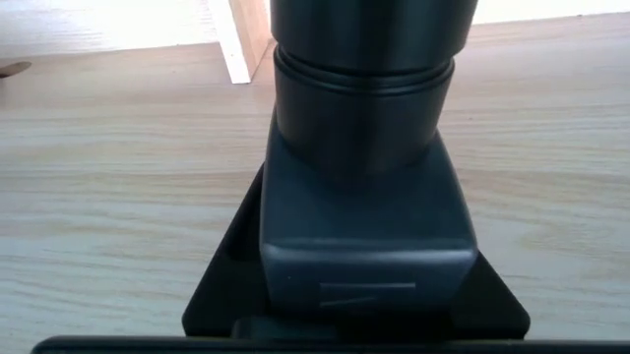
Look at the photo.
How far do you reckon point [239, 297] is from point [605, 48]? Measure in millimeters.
I'd say 330 millimetres.
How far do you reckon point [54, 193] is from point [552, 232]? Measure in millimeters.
I'd say 313 millimetres.
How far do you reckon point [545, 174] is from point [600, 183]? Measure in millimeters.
I'd say 25 millimetres.
